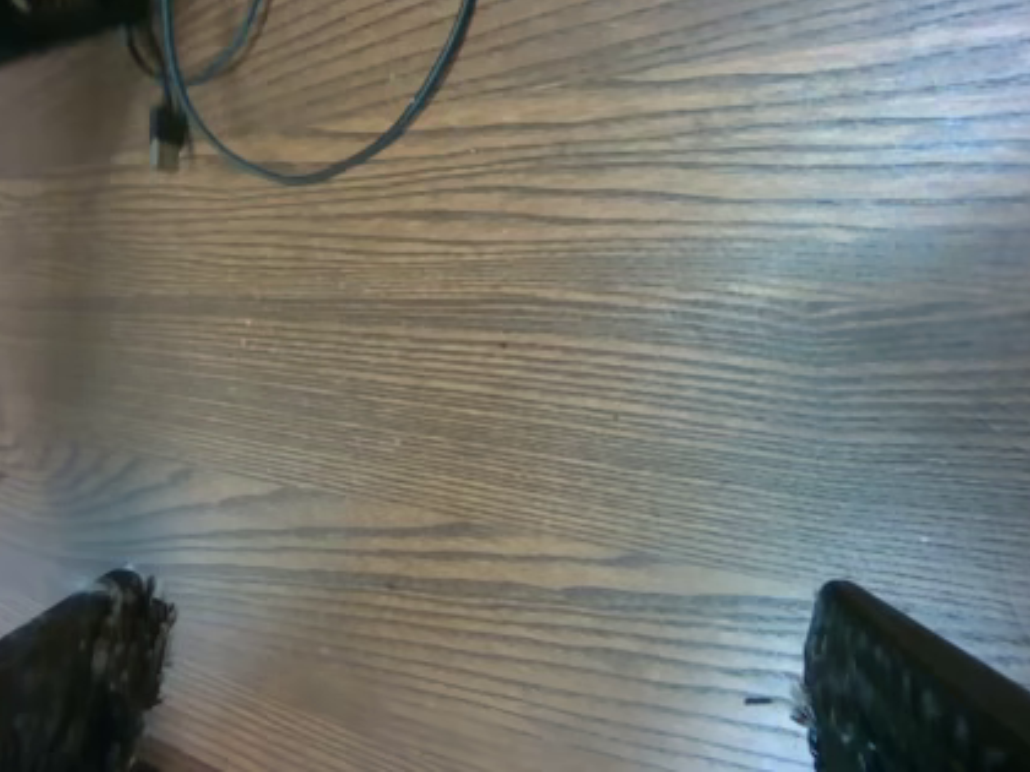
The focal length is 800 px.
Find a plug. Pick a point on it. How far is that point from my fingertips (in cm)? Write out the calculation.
Where the fingertips would meet: pixel (494, 619), depth ~ 9.5 cm
Plug: pixel (167, 121), depth ~ 37.8 cm
Ahead = object depth - fingertip depth = 37.8 - 9.5 = 28.3 cm
Right of the fingertips ~ -15.6 cm
Down from the fingertips ~ -13.3 cm
Straight-line distance = sqrt(ahead**2 + right**2 + down**2) = sqrt(28.3**2 + (-15.6)**2 + (-13.3)**2) = 34.9 cm
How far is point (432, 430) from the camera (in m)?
0.323
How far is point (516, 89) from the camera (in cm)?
27.7
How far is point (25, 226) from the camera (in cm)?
46.9
